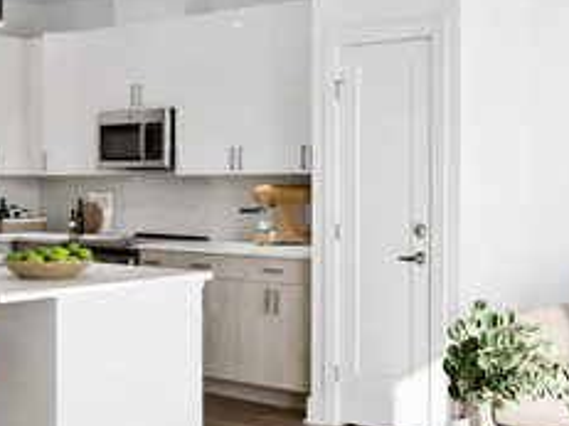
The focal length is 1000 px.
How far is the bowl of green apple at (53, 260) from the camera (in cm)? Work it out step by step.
Opposite edges: (3, 264), (94, 259)
Physical size ≈ 34.5 cm
Size in the image = √((94 − 3)² + (264 − 259)²) = 91 px
Depth = focal length × physical size ÷ size in the image = 1000 × 34.5 ÷ 91 = 379.1 cm
